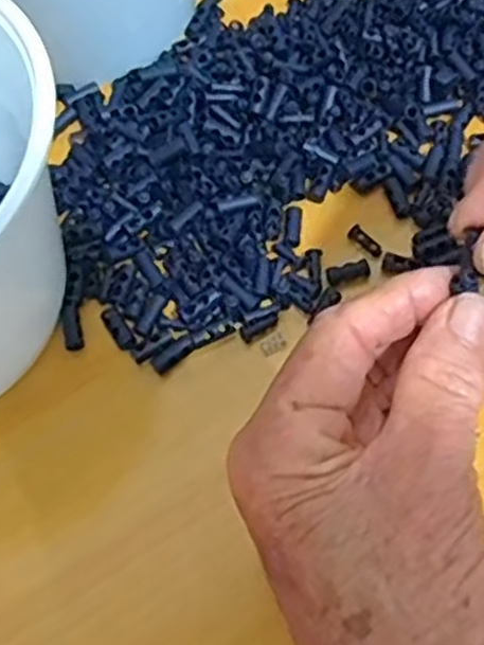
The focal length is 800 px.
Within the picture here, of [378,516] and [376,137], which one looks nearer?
[378,516]

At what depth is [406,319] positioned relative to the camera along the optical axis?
23.0 centimetres

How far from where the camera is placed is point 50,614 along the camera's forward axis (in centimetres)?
29.7

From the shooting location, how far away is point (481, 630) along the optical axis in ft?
0.645

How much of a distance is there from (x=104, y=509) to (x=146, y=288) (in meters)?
0.091

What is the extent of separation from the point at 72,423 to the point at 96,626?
75 millimetres

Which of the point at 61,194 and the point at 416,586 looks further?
the point at 61,194

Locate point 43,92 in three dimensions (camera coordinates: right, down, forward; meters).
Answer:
(-0.065, -0.075, 0.255)

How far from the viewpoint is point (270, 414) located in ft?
0.718

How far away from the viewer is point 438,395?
21.5 centimetres

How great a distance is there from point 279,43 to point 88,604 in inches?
10.22

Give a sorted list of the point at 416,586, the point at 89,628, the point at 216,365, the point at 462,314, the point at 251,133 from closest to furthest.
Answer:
the point at 416,586 → the point at 462,314 → the point at 89,628 → the point at 216,365 → the point at 251,133

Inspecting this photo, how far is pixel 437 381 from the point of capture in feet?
0.713

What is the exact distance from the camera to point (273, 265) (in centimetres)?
34.4

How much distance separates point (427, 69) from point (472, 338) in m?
0.199

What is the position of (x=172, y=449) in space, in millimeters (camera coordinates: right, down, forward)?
(-27, 49, 319)

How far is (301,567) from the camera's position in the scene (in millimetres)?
206

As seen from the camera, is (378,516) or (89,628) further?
(89,628)

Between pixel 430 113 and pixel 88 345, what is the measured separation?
19.3cm

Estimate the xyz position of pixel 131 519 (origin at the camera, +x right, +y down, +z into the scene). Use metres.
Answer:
(-0.041, 0.073, 0.311)

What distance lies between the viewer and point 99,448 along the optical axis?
0.321 meters

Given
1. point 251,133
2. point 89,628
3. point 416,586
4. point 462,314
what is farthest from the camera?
point 251,133

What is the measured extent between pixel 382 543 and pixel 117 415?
0.153 meters
